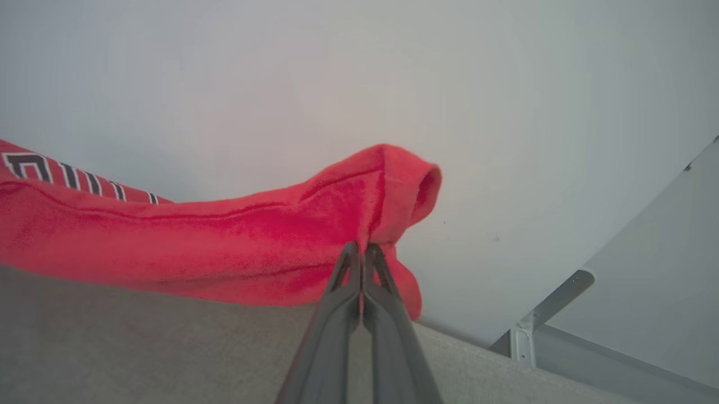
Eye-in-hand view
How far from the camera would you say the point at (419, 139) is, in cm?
Around 27.3 cm.

